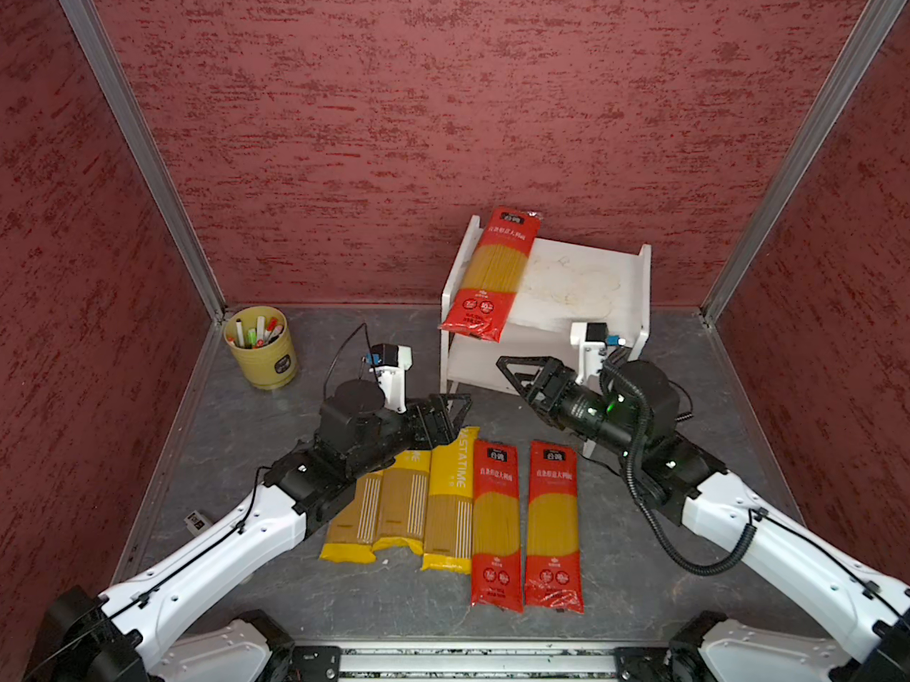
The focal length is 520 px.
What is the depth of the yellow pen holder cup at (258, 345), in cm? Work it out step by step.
Actual span ≈ 16.0 cm
Edges: (255, 305), (261, 385)
Apparent span = √((261 − 255)² + (385 − 305)²) = 80 px
Depth = focal length × actual span ÷ apparent span = 520 × 16.0 ÷ 80 = 104.0 cm
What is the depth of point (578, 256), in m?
0.853
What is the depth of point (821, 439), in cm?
91.8
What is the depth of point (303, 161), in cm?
97.2
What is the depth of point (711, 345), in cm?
122.0
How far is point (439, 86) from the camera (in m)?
0.862
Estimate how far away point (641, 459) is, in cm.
57.5
